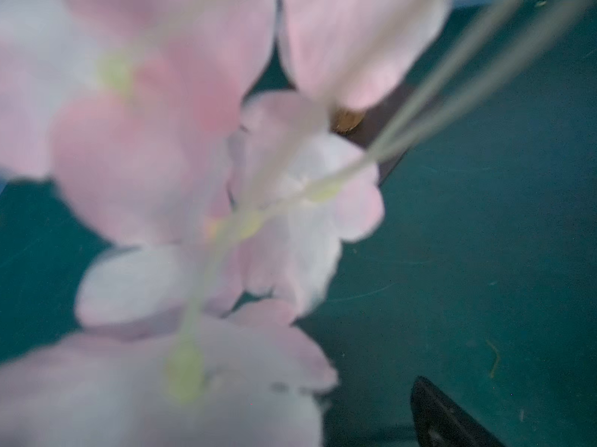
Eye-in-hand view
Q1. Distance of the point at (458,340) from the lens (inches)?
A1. 5.4

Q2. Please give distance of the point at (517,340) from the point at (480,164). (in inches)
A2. 4.7

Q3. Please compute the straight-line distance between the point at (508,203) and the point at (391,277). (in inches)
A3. 3.9

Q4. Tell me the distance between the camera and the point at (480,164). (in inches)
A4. 7.8

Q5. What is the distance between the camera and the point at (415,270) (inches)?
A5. 6.2

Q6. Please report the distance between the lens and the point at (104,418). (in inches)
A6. 3.1

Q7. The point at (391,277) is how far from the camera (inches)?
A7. 6.1

